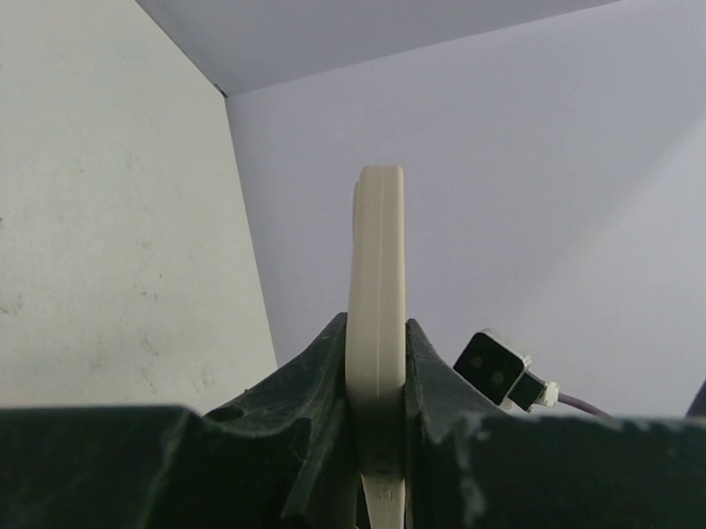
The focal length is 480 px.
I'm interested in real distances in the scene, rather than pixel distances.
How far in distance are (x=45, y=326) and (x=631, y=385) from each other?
32.84 inches

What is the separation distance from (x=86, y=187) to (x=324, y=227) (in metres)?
0.48

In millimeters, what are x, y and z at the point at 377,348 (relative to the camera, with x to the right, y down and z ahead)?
(5, 17, 97)

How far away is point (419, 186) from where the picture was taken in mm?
870

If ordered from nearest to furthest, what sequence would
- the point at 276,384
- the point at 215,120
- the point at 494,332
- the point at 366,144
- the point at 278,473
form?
1. the point at 278,473
2. the point at 276,384
3. the point at 494,332
4. the point at 215,120
5. the point at 366,144

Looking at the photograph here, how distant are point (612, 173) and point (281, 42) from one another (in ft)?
2.05

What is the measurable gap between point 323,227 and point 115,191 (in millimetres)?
440

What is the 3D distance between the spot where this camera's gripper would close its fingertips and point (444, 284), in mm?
709

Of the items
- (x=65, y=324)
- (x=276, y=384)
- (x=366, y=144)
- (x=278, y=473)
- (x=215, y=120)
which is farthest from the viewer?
(x=366, y=144)

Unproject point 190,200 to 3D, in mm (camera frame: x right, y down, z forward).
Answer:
(-208, -83, 639)

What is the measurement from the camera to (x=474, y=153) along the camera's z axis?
34.00 inches

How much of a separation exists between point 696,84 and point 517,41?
13.33 inches

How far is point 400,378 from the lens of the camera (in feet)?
0.31

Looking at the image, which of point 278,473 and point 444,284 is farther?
point 444,284

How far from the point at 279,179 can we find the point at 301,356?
82.9 centimetres

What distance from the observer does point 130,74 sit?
56.7 cm

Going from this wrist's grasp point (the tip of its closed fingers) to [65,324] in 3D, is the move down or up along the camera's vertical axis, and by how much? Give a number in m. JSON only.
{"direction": "down", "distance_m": 0.026}

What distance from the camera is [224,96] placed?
0.94 metres

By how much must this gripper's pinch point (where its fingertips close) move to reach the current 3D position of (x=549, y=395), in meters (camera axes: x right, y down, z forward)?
(0.129, 0.073, 0.172)

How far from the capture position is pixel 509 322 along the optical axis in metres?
0.82

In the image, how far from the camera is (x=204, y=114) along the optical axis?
30.32 inches

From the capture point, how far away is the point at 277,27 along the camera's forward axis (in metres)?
0.77

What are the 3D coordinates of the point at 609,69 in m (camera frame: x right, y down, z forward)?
(0.479, -0.364, 0.849)

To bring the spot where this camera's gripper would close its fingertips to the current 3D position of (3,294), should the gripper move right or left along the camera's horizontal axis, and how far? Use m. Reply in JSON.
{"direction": "left", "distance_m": 0.235}

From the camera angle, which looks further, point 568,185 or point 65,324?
point 568,185

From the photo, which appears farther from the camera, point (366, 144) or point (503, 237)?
point (366, 144)

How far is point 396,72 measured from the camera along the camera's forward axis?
906mm
